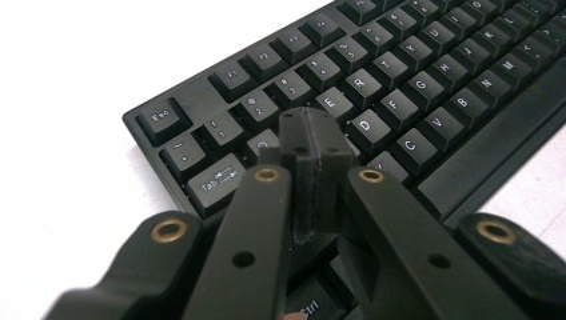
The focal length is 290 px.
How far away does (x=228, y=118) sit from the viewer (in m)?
0.126

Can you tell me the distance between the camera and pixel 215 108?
13.2 cm

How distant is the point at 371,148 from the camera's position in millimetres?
123

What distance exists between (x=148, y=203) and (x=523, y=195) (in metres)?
0.175

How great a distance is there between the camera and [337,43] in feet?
0.480

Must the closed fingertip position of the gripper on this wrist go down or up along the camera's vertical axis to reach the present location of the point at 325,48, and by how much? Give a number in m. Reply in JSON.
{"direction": "up", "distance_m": 0.052}

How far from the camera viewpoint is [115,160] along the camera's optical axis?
137 millimetres

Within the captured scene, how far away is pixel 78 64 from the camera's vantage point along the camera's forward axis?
0.524 ft

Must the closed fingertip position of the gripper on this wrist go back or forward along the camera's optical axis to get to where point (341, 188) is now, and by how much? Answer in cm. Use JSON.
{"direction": "back", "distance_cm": 2.3}

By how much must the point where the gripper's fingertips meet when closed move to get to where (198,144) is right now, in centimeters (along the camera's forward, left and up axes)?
(1.4, 4.0, 0.2)

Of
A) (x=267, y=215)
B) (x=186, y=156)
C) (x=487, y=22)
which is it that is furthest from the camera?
(x=487, y=22)

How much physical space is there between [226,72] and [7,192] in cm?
11.1

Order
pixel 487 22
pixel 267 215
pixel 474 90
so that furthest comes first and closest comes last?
pixel 487 22 → pixel 474 90 → pixel 267 215

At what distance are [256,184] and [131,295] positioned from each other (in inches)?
1.44

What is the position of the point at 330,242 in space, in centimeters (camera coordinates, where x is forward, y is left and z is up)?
(10.6, -1.7, -3.0)

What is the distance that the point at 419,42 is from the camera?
5.86 inches

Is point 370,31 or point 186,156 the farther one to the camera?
point 370,31

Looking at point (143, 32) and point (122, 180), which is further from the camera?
point (143, 32)

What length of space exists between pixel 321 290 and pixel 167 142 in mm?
85

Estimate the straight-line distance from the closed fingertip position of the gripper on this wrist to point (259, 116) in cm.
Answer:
2.8

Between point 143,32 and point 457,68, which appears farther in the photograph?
point 143,32

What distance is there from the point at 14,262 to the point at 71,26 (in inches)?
5.33

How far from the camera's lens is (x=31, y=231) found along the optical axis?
12.2 cm

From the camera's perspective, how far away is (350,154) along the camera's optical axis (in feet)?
0.275

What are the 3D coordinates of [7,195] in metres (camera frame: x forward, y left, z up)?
(0.128, 0.122, -0.016)

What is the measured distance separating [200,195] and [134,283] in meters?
0.062

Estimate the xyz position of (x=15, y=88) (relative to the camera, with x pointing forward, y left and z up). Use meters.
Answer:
(0.151, 0.141, 0.038)
